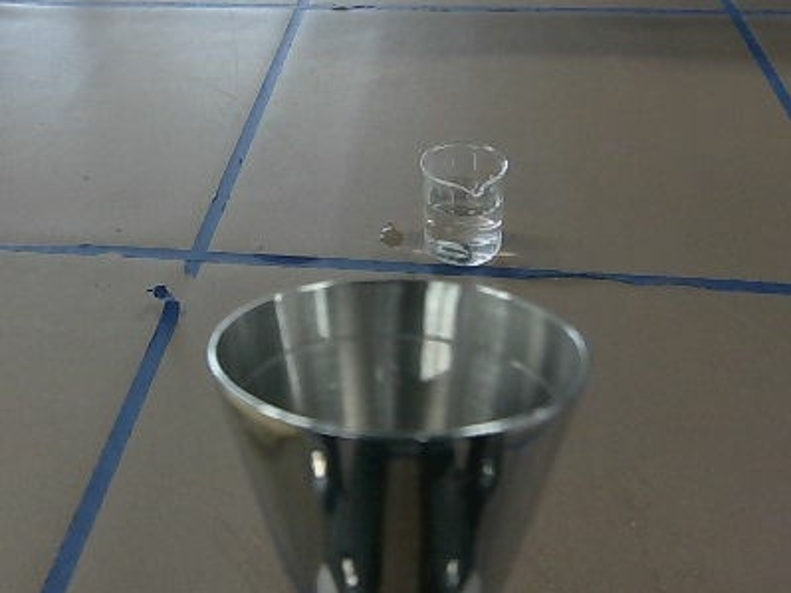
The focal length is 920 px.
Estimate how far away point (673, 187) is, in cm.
60.3
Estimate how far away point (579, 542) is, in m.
0.382
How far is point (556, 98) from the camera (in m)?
0.718
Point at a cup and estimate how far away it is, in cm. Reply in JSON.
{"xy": [472, 229], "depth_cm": 53.6}
